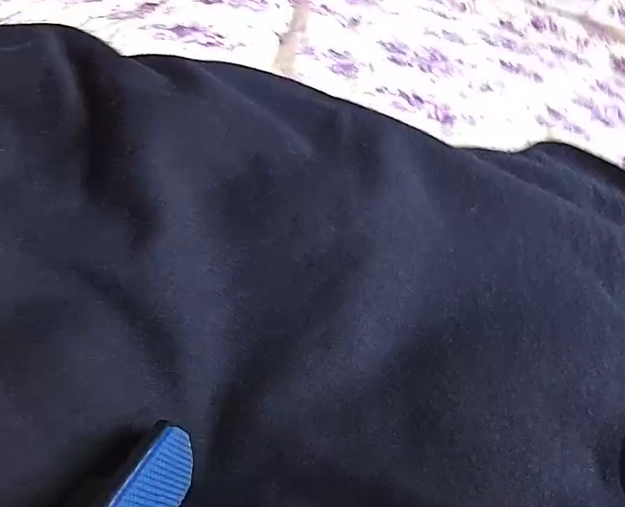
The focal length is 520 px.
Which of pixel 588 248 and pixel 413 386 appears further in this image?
pixel 588 248

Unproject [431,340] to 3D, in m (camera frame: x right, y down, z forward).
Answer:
(0.033, 0.024, 0.141)

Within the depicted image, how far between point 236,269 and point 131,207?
0.03 meters

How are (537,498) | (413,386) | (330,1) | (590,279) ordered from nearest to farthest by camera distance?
(537,498) < (413,386) < (590,279) < (330,1)

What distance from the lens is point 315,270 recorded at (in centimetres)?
14.6

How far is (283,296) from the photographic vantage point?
0.458 feet

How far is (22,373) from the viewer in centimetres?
10.9

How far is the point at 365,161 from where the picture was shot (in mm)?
171

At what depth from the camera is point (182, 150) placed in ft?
0.47

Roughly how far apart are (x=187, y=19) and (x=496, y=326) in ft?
0.92

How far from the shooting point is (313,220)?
0.506ft

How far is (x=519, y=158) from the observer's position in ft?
0.69

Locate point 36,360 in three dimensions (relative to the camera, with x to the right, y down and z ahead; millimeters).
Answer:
(-68, 24, 112)

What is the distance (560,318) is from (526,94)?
0.26m

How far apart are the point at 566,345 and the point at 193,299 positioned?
0.358 ft

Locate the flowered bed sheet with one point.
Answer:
(536, 42)

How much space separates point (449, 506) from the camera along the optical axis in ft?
0.35

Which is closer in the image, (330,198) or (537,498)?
(537,498)
